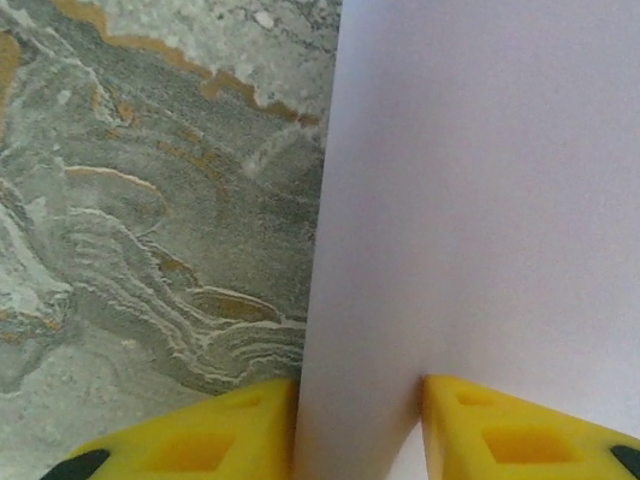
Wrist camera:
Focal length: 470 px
The spot at pixel (402, 21) is how far from the camera? A rough figure will do. Reply in plain English.
=> From where the picture was taken, the spot at pixel (402, 21) is about 7cm away.
Depth estimate for the spot at pixel (149, 321), please. A rough figure will do. Reply in plain English.
=> The range from the camera to the spot at pixel (149, 321) is 9cm.
what's the real distance the spot at pixel (262, 206) to the spot at pixel (604, 176)
A rough figure will do. Reply in plain English.
=> The estimated distance from the spot at pixel (604, 176) to the spot at pixel (262, 206) is 6cm.
distance from camera to the spot at pixel (604, 176)? A rough figure will do. Reply in plain English.
=> The range from the camera to the spot at pixel (604, 176) is 9cm.
Can you tell if the spot at pixel (567, 94) is more than 4.2cm away from the camera?
=> Yes
